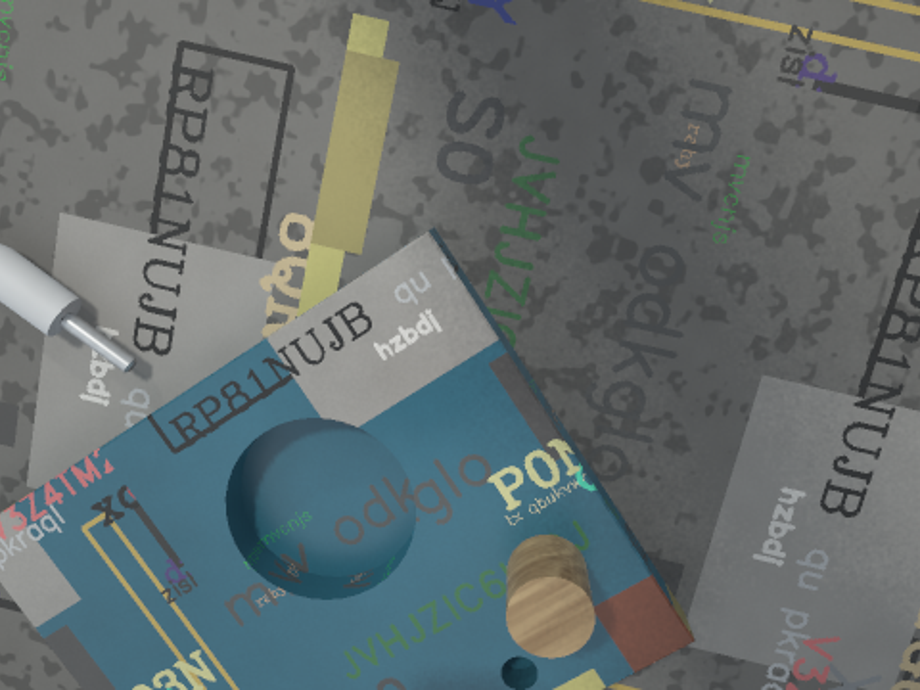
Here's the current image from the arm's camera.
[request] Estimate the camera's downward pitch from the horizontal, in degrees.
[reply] 78°
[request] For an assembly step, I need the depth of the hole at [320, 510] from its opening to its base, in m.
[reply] 0.011 m
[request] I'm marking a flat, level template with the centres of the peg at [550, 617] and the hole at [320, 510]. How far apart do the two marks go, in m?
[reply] 0.050 m
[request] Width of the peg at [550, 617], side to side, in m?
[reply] 0.017 m
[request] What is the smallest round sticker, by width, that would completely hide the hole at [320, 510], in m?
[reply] 0.041 m
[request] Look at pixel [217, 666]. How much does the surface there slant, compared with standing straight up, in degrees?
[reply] 90°
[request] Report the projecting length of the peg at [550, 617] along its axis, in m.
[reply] 0.019 m
